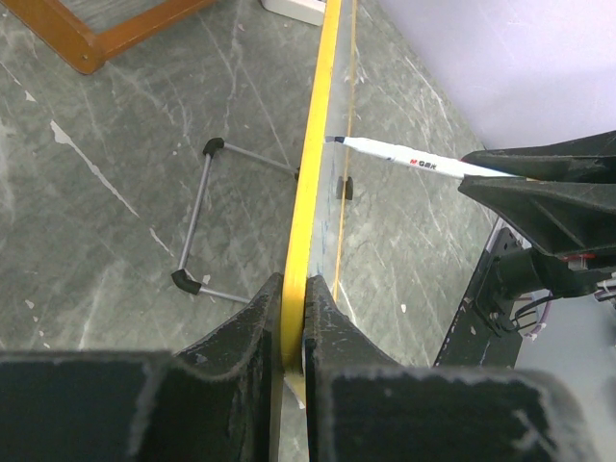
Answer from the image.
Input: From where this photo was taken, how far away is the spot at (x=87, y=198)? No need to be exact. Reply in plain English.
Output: I'd say 33 cm.
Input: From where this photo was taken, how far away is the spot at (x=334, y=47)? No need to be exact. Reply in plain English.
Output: I'd say 16 cm.
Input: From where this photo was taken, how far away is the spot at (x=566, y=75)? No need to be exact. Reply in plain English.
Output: I'd say 68 cm.
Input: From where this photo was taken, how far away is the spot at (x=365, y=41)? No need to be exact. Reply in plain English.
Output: I'd say 65 cm.
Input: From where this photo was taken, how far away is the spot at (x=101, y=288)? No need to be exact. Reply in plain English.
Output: I'd say 31 cm.
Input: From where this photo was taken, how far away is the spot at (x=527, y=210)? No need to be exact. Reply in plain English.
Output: I'd say 23 cm.
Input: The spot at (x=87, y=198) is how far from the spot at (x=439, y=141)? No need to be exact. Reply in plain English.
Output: About 53 cm.
